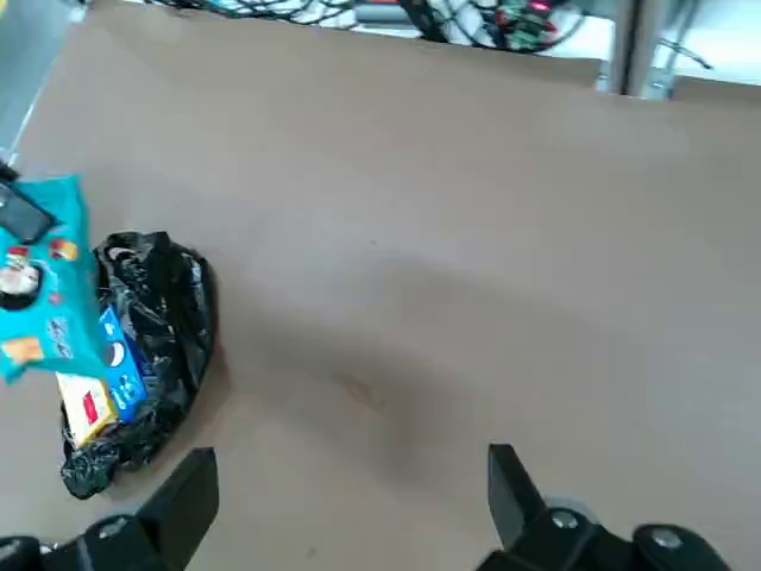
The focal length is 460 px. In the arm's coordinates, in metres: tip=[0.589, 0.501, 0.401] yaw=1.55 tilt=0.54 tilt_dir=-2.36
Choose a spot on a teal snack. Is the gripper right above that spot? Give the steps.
Teal snack: at (49, 300)
Where the gripper would land: (516, 416)
Error right in the picture ≈ -0.295 m
Error up in the picture ≈ 0.091 m
Picture right, in the arm's axes = (cos(yaw), sin(yaw)) = (cos(1.55), sin(1.55)) = (0.021, 1.000)
Picture up, in the arm's axes = (-sin(yaw), cos(yaw)) = (-1.000, 0.021)
Move = error right × picture right + error up × picture up = -0.295 × (0.021, 1.000) + 0.091 × (-1.000, 0.021) = (-0.097, -0.293) m
Target = tip + move = (0.589, 0.501) + (-0.097, -0.293) = (0.492, 0.208) m
Length of the move = √((-0.097)² + (-0.293)²) = 0.309 m
Lined up (within 0.02 m)? 0.309 ≥ 0.02, so no
